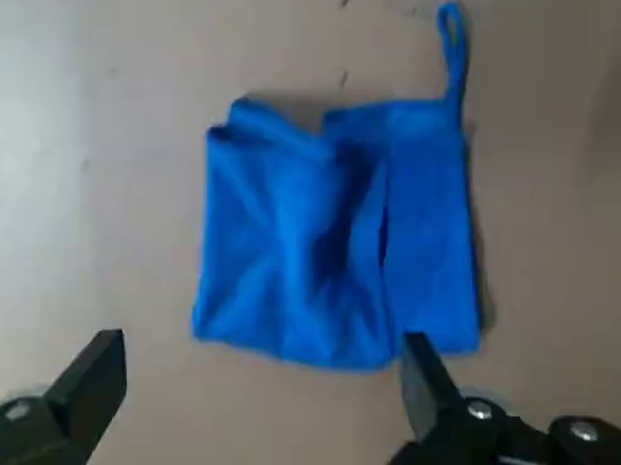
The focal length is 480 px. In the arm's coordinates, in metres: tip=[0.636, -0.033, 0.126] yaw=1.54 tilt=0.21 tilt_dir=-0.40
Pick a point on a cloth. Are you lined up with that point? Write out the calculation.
Cloth: pixel (336, 235)
Going straight down, the gripper lands at: (289, 224)
Offset right in the image ~ 0.024 m
Offset up in the image ~ -0.009 m
Image right, in the arm's axes = (cos(yaw), sin(yaw)) = (cos(1.54), sin(1.54)) = (0.031, 1.000)
Image up, in the arm's axes = (-sin(yaw), cos(yaw)) = (-1.000, 0.031)
Move = offset right * image right + offset up * image up = 0.024 * (0.031, 1.000) + (-0.009) * (-1.000, 0.031) = (0.010, 0.024) m
Goal = tip + move = (0.636, -0.033) + (0.010, 0.024) = (0.646, -0.009) m
Distance to move = sqrt(0.010**2 + 0.024**2) = 0.026 m
Lined up (within 0.02 m)? 0.026 >= 0.02, so no
